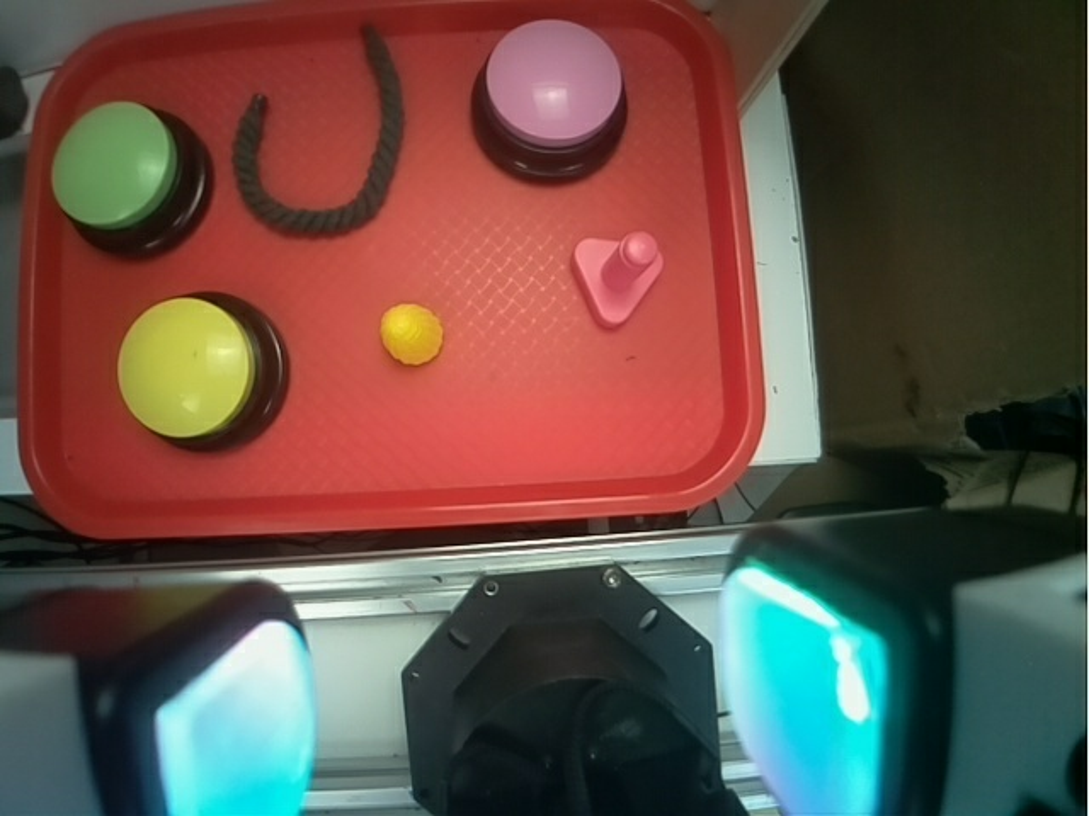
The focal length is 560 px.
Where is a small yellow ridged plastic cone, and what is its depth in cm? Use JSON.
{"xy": [410, 334], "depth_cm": 28.1}
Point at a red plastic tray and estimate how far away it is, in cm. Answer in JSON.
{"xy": [342, 493], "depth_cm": 29.8}
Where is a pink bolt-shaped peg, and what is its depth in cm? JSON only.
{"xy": [618, 276], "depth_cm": 28.2}
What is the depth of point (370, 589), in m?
0.292
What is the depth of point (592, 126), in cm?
27.4
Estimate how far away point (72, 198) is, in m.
0.268
